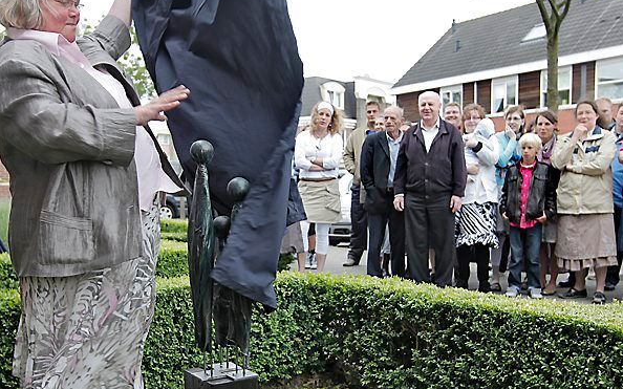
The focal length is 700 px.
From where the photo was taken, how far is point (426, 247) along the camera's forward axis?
22.1ft

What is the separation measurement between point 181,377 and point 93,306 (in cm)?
168

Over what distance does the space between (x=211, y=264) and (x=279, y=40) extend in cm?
91

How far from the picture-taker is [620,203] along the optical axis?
761cm

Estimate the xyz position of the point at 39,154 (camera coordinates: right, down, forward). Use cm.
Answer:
(-94, -14, 237)

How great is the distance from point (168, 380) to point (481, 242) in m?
4.43

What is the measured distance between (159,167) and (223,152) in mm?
378

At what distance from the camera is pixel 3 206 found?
1484 cm

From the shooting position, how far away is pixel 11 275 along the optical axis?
228 inches

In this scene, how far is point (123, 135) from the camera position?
2.45m

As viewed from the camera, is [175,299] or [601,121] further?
[601,121]

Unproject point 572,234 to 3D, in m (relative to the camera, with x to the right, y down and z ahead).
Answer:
(2.61, 0.40, 7.22)

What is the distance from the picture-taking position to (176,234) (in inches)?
359

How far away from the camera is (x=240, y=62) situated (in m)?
2.71

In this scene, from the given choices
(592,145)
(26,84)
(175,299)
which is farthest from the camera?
(592,145)

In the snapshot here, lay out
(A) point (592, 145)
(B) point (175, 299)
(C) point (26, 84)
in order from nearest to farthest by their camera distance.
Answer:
1. (C) point (26, 84)
2. (B) point (175, 299)
3. (A) point (592, 145)

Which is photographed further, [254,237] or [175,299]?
[175,299]

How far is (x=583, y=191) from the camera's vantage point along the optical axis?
23.5 ft

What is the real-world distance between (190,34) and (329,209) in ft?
18.7

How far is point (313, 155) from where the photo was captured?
8341mm

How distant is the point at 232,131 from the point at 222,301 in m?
0.66

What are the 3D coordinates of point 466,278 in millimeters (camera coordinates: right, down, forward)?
(1670, 913, 7697)

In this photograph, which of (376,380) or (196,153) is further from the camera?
(376,380)
